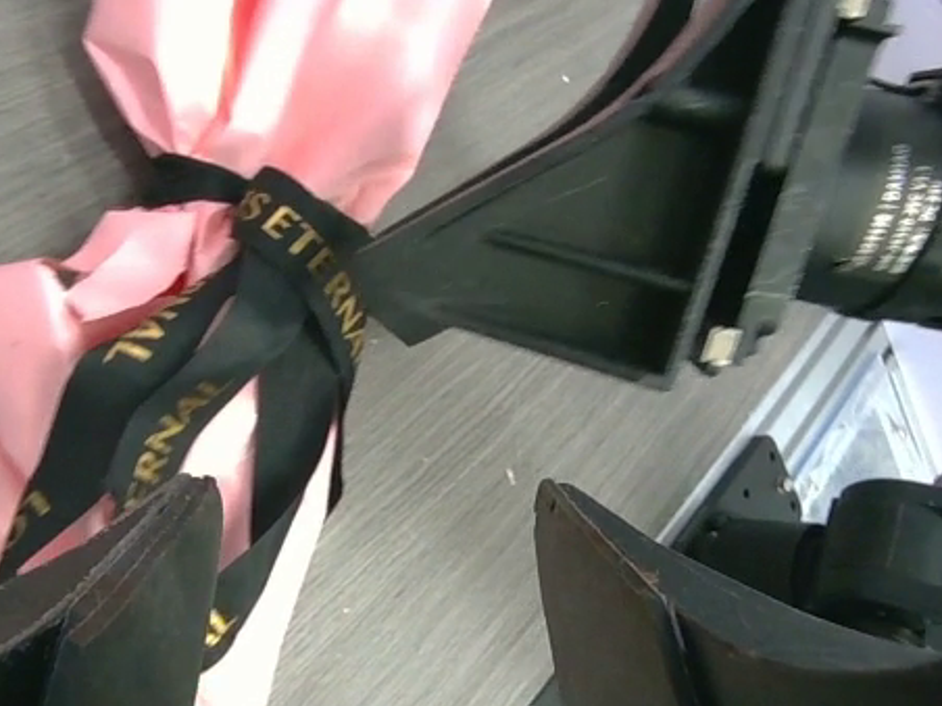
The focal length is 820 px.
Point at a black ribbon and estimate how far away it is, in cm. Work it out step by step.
Pixel: (149, 390)
Opposite edges: (83, 356), (322, 452)
Apparent span = √((322 − 83)² + (452 − 356)²) = 258 px
True span ≈ 7.4 cm
Distance from the camera = focal length × true span ÷ apparent span = 820 × 7.4 ÷ 258 = 23.5 cm
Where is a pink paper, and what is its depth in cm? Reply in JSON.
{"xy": [288, 32], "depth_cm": 27.5}
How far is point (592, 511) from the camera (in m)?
0.12
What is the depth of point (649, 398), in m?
0.47
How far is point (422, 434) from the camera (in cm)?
37.0
